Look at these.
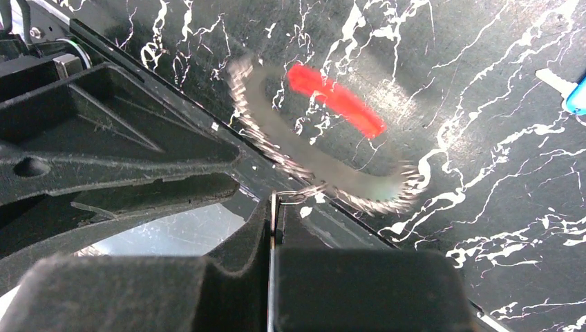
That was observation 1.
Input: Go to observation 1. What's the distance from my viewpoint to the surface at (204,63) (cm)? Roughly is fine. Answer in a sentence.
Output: Its depth is about 35cm.
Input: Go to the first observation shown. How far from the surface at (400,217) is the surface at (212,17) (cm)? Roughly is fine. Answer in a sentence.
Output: I'd say 31cm.
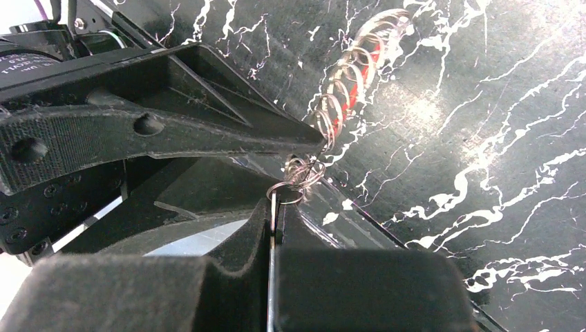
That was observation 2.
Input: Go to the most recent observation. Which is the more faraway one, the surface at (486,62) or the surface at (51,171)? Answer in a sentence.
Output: The surface at (486,62) is the more distant one.
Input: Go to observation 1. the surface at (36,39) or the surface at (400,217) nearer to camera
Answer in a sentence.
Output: Pretty sure it's the surface at (400,217).
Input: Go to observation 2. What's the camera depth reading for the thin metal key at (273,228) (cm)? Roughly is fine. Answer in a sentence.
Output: The thin metal key at (273,228) sits about 10cm away.
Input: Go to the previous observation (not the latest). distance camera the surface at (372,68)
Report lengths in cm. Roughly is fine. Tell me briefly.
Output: Maybe 29cm.
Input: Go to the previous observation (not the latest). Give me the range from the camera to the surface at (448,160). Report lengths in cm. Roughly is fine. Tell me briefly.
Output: 30cm.
